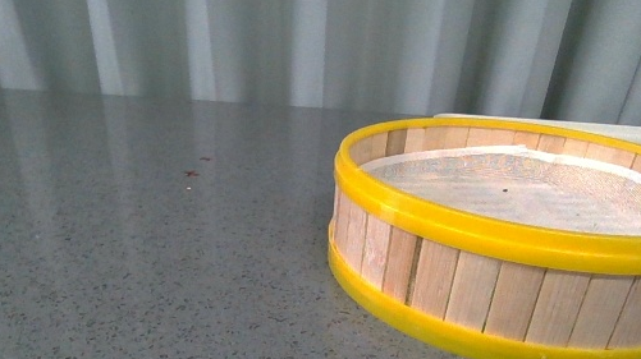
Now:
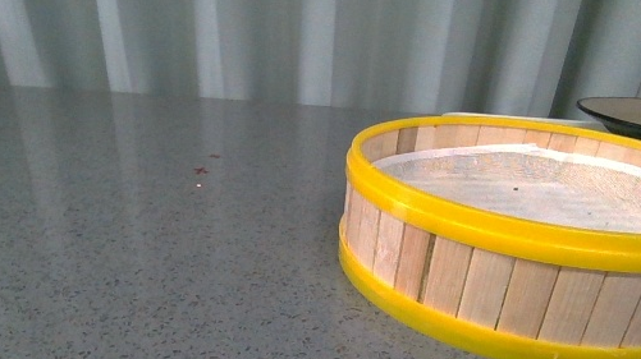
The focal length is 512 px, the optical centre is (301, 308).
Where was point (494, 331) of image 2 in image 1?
[481, 334]
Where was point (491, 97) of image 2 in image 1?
[483, 99]
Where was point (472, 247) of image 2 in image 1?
[458, 249]
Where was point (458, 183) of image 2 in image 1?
[448, 185]
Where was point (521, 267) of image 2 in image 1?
[507, 270]
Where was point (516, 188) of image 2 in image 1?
[505, 189]
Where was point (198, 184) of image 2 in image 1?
[189, 187]
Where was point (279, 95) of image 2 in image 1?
[271, 97]
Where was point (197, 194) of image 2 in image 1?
[187, 197]
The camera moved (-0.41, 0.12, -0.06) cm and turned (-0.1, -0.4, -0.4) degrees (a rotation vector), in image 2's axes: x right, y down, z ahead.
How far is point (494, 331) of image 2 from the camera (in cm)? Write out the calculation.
Match in image 1: (481, 334)
Lens distortion: small
Corrected for the turn = (481, 334) rotated by (0.1, 0.4, 0.4) degrees = (485, 334)
Shift in x = 485 - 494 = -9 px, too small to triangulate
Depth ≈ 23.0 cm
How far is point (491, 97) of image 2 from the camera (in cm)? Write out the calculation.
Match in image 1: (483, 99)
Lens distortion: small
Corrected for the turn = (483, 99) rotated by (0.1, 0.4, 0.4) degrees = (489, 99)
Shift in x = 489 - 491 = -2 px, too small to triangulate
Depth ≈ 74.1 cm
